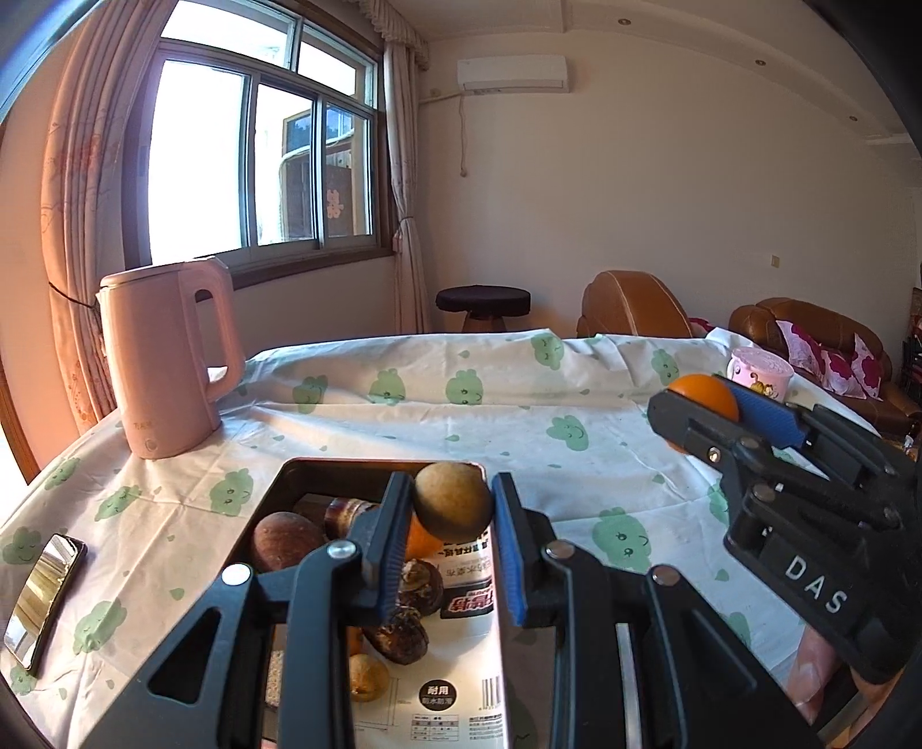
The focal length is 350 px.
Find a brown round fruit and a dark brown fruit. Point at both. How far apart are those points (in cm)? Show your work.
Brown round fruit: pixel (453, 505), depth: about 10.4 cm
Dark brown fruit: pixel (401, 640), depth: about 13.5 cm
Difference in the image plane: about 8.5 cm
Depth difference = 13.5 - 10.4 = 3.1 cm
Total distance = sqrt(difference in the image plane^2 + depth difference^2) = sqrt(8.5^2 + 3.1^2) = 9.0 cm
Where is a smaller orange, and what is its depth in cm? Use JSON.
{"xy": [424, 544], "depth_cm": 20.4}
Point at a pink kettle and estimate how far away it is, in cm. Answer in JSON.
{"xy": [165, 393], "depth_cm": 29.7}
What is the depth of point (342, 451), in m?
0.328
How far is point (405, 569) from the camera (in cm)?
17.9
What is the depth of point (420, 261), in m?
2.299
